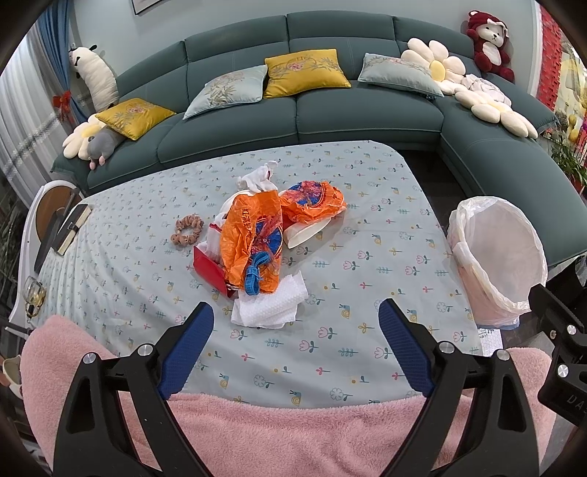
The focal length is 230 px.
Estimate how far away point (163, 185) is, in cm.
55.1
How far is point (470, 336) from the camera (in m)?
0.228
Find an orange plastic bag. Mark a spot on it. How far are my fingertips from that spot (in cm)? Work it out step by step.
Where the fingertips would meet: pixel (293, 297), depth ~ 13.1 cm
Orange plastic bag: pixel (253, 226), depth ~ 32.4 cm
Ahead = object depth - fingertip depth = 32.4 - 13.1 = 19.3 cm
Right of the fingertips ~ -5.9 cm
Down from the fingertips ~ -5.3 cm
Total distance = sqrt(ahead**2 + right**2 + down**2) = sqrt(19.3**2 + (-5.9)**2 + (-5.3)**2) = 20.9 cm
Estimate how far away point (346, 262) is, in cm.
33.6
